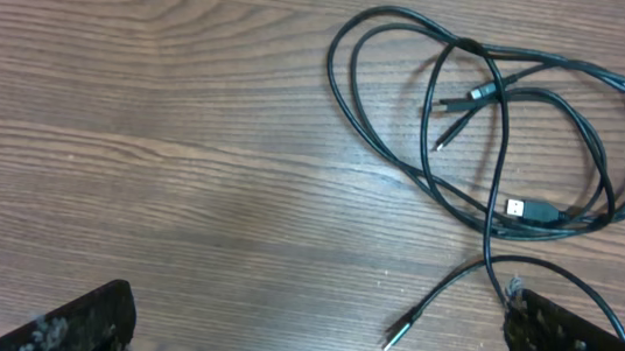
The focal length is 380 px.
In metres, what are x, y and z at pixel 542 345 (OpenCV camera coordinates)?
(0.050, 0.037, 0.080)

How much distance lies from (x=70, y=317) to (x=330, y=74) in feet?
0.882

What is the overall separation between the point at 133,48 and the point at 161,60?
0.083ft

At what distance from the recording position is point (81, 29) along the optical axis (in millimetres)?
317

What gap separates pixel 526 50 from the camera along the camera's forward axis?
30.9cm

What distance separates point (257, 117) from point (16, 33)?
21.1 cm

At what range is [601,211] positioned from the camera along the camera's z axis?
0.306 metres

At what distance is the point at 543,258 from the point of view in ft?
1.002

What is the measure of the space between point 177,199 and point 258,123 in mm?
90

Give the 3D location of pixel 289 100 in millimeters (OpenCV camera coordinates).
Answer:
(-18, -61, 312)

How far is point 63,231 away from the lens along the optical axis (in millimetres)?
311

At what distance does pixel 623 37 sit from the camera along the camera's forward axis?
0.311 meters

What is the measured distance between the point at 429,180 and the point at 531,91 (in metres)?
0.116

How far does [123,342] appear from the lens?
9.2cm

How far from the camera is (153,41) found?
12.43 inches

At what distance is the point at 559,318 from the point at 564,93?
0.990 ft

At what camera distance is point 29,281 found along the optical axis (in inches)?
12.23

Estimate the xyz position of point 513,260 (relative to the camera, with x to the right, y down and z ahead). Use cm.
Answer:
(16.6, 7.0, 30.5)
